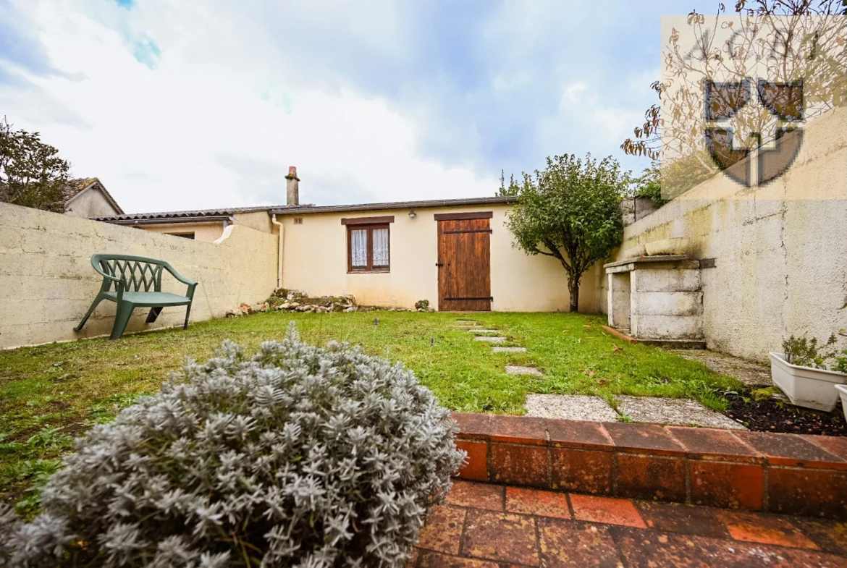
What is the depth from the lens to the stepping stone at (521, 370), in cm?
219.5
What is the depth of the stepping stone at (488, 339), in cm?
348.0
